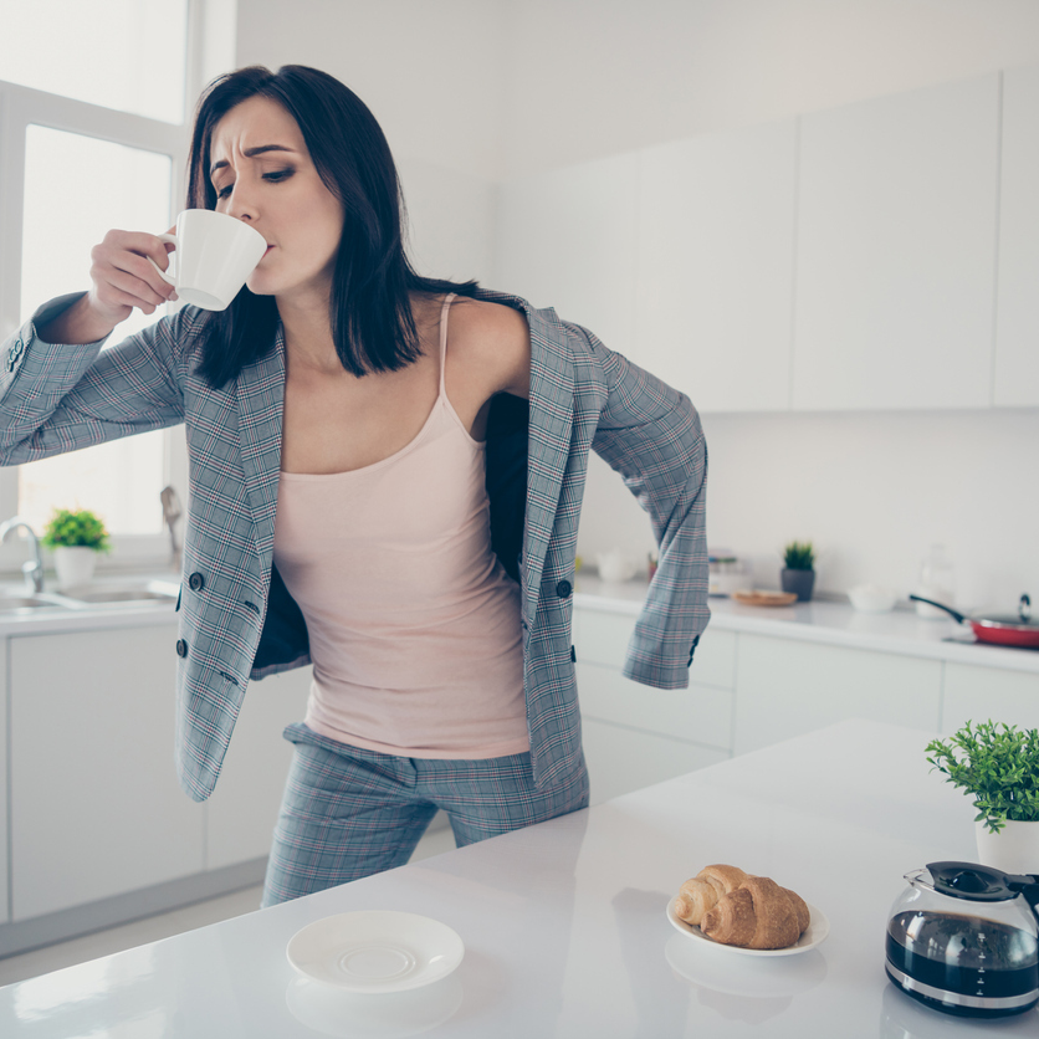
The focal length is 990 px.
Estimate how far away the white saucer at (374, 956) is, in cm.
74.6
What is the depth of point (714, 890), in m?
0.803
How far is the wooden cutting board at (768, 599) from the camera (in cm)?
296.7
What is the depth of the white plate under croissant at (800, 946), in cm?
77.8
